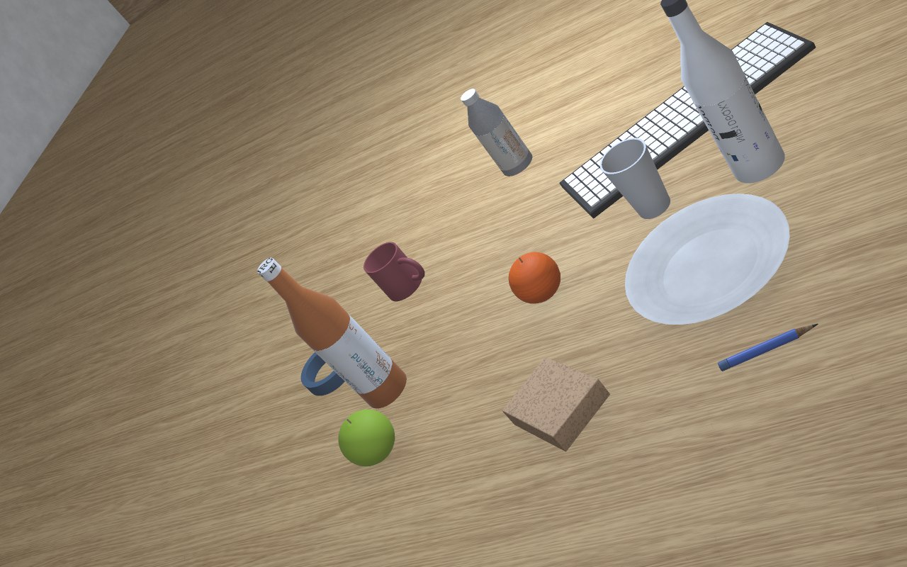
How much distance separates the camera from the bottle seen at x=338, y=339 (feet)? Round it.
Answer:
Approximately 5 ft.
Let me know the depth of the box seen at x=556, y=403. (in feet) Round it.
Answer:
Approximately 4 ft.
What distance separates the cup seen at x=636, y=177 from the camera (feet)? Round it.
Answer:
Approximately 5 ft.
Need depth of the marker seen at x=764, y=347 from the camera. (in feet) Round it.
Answer:
Approximately 4 ft.
